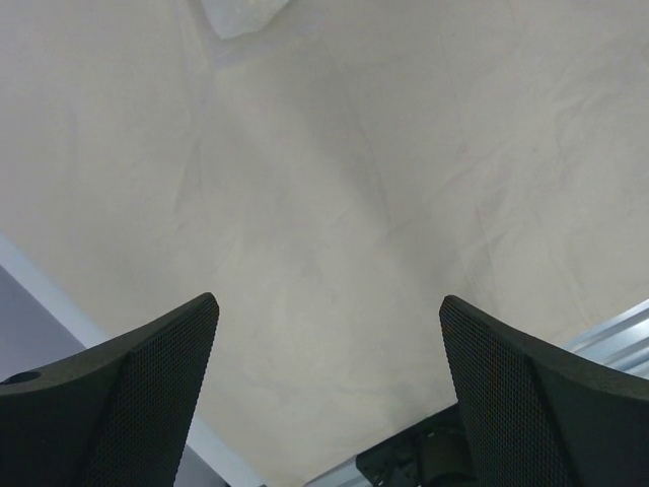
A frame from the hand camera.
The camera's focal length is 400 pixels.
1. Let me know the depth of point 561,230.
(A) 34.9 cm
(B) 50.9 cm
(A)
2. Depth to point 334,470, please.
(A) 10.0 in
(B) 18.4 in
(B)
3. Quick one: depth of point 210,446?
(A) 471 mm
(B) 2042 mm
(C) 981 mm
(A)
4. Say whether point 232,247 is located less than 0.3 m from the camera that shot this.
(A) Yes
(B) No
(B)
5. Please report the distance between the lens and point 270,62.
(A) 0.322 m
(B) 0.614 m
(A)
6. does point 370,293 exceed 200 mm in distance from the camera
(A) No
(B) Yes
(B)
